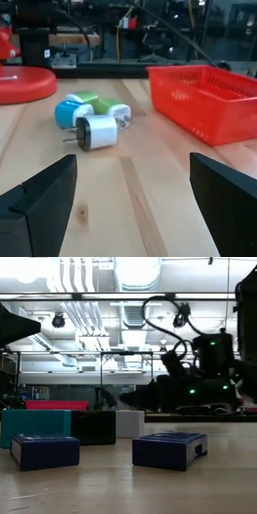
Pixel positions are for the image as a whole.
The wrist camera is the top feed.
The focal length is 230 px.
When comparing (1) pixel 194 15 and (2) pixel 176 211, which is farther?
(1) pixel 194 15

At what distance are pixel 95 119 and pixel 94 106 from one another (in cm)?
5.7

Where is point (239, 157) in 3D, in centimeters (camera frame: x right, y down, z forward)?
(11.1, 2.9, 23.9)

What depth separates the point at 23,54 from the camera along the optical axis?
43.5 cm

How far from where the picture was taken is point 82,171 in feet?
0.653

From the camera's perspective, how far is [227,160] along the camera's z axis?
0.761 feet

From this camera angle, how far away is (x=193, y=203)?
0.571ft

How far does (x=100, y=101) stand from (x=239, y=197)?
0.743 ft

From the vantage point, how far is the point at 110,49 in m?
4.571

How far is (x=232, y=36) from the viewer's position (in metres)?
4.437

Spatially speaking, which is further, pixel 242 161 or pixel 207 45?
pixel 207 45

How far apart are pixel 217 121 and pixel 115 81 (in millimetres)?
281

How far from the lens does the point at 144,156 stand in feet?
0.748

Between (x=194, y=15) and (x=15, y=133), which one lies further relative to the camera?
(x=194, y=15)

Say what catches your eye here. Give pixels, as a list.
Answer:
- red tray (218, 93)

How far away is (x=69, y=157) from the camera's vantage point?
101mm

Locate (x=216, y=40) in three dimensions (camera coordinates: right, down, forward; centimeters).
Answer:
(168.8, -169.5, 457.1)

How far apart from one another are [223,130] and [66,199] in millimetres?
199
